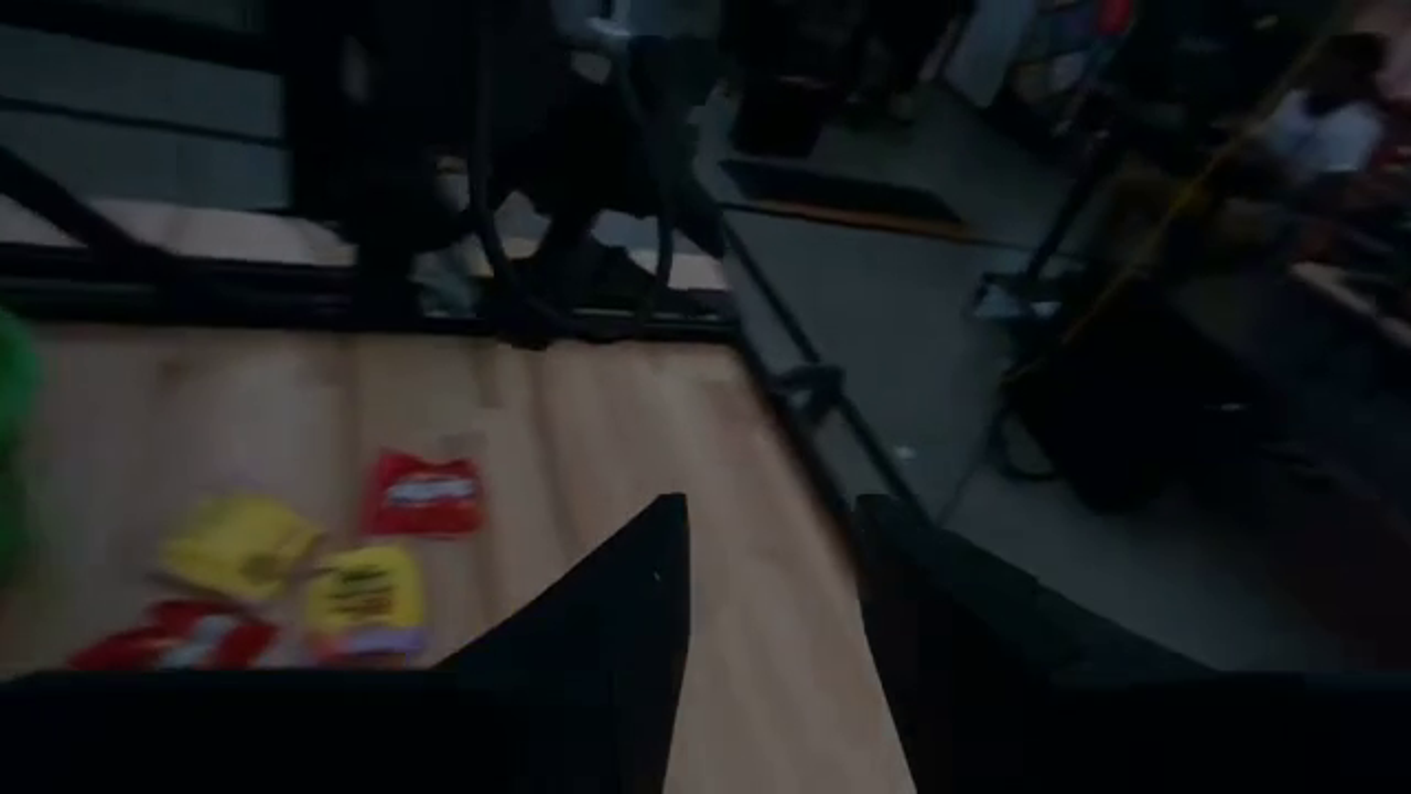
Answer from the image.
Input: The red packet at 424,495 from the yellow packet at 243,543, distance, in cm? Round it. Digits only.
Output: 11
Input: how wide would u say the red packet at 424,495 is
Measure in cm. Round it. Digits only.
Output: 8
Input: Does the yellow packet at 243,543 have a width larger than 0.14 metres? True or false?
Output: False.
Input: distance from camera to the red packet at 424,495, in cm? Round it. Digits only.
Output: 52
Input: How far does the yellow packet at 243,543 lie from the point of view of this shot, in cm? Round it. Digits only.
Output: 45
